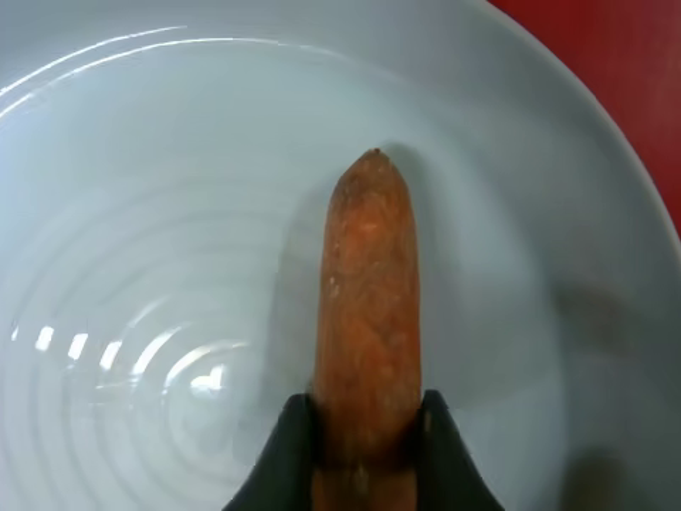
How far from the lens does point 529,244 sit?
98 millimetres

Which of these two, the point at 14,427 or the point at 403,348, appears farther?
the point at 14,427

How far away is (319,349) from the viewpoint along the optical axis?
8.5 cm

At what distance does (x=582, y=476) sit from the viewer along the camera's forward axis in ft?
0.307

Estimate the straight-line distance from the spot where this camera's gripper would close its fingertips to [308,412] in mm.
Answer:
16

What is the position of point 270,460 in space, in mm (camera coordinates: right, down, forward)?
(-10, 30, 67)

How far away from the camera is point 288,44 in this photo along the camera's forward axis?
0.309 feet

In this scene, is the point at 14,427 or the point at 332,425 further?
the point at 14,427

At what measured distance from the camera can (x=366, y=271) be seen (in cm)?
8.2

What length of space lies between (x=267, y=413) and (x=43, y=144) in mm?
72

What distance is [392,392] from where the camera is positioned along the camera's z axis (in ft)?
0.262

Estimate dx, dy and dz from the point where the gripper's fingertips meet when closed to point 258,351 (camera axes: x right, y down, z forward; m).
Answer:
(-0.023, -0.013, 0.005)

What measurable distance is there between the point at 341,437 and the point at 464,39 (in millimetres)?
80

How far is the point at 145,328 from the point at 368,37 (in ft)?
0.250

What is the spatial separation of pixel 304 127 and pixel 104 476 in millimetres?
87

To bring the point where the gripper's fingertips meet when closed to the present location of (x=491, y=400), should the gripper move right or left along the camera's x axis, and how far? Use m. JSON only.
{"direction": "right", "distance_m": 0.028}

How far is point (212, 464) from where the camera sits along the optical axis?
0.103m

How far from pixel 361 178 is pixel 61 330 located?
0.071 metres

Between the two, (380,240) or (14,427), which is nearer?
(380,240)

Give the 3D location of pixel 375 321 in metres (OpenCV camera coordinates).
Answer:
(0.006, 0.012, 0.081)

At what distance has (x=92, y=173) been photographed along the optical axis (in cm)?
9.7

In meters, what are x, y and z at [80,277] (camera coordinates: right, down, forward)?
(-0.054, 0.005, 0.099)

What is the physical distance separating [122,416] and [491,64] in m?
0.108

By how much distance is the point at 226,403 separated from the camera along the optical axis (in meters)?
0.101
